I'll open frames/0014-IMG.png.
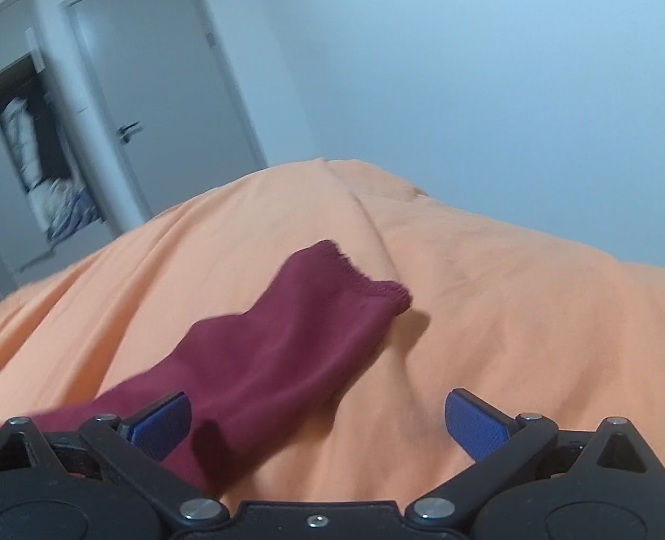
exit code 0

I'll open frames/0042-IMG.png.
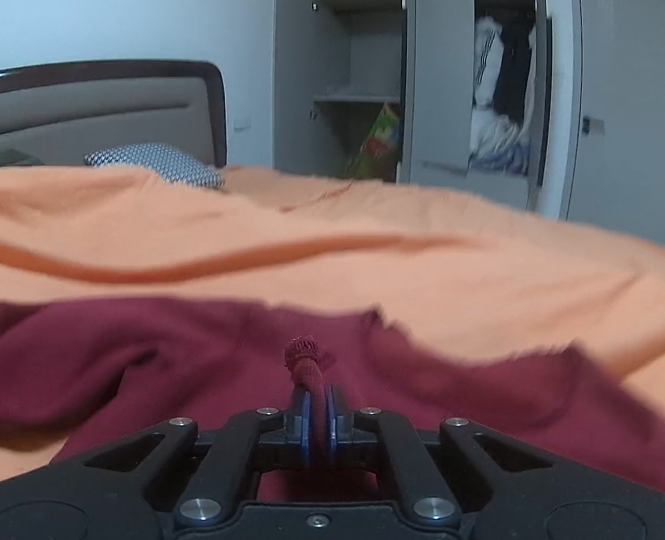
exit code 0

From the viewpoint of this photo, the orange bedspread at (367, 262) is 45 cm away.
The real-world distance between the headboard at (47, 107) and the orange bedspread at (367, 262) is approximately 138 cm.
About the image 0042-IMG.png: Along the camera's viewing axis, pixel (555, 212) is 219 cm out.
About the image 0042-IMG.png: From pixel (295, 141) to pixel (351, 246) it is 239 cm.
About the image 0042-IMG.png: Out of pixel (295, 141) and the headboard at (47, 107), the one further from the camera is pixel (295, 141).
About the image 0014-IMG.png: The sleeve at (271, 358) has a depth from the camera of 17 cm.
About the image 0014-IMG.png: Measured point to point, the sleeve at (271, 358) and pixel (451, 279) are 10 cm apart.
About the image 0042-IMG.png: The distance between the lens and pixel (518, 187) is 226 cm.
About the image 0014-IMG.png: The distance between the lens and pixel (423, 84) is 141 cm.
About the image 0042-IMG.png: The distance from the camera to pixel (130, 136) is 142 cm.
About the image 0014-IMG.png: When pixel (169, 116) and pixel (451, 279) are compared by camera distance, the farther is pixel (169, 116).
